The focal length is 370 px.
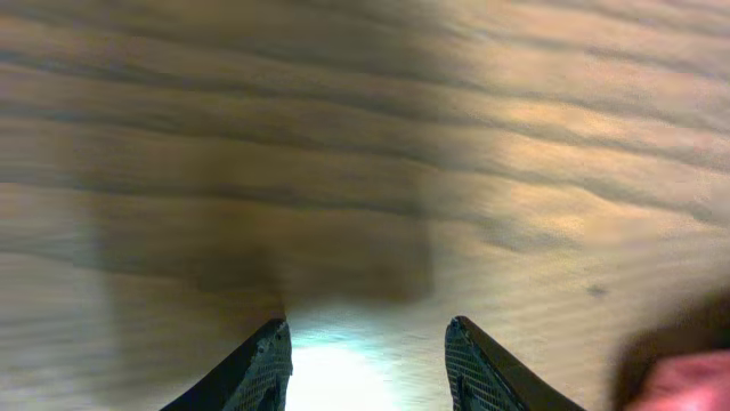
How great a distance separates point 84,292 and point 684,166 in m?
0.192

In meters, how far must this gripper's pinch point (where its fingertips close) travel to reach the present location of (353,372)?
0.017

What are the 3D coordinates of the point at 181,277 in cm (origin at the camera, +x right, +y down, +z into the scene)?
(-4.5, 1.7, 8.9)

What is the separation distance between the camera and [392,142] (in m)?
0.100

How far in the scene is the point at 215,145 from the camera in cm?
8.7

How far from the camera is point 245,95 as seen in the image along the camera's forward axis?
8.8 centimetres

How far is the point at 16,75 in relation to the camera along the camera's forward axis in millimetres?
74

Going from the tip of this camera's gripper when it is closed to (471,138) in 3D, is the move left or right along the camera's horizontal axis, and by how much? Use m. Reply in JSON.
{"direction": "right", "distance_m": 0.031}

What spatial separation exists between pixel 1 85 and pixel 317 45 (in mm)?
65

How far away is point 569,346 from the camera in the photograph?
0.421 ft

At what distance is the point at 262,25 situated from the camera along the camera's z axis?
0.286 feet

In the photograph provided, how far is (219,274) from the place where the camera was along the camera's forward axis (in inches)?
3.59

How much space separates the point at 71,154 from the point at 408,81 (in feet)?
0.265

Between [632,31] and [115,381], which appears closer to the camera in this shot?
[115,381]

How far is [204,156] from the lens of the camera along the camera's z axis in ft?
0.286

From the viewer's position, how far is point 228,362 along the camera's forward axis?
69 millimetres

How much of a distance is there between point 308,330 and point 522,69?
0.319ft

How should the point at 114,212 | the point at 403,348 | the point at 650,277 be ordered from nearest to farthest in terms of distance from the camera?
1. the point at 114,212
2. the point at 403,348
3. the point at 650,277

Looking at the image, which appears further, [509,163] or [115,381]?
[509,163]

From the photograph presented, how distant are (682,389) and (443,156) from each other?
0.134m

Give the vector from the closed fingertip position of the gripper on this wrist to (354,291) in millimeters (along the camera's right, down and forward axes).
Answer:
(-3, -10, 7)

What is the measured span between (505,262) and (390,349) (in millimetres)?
45

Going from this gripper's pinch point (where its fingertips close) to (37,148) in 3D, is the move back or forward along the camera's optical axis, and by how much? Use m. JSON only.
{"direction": "back", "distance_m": 0.018}

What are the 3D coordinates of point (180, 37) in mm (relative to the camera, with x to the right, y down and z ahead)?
(-42, -38, 82)

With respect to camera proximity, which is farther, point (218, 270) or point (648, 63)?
point (648, 63)

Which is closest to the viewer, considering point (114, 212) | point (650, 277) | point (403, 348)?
point (114, 212)

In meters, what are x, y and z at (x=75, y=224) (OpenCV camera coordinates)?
(-0.064, 0.004, 0.081)
